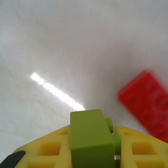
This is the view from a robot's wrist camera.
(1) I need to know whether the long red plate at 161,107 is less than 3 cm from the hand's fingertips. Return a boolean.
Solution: false
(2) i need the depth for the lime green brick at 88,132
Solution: Its depth is about 6.9 cm.
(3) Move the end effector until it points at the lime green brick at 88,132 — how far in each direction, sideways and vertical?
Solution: Just 0.4 cm to the left and 1.9 cm up.
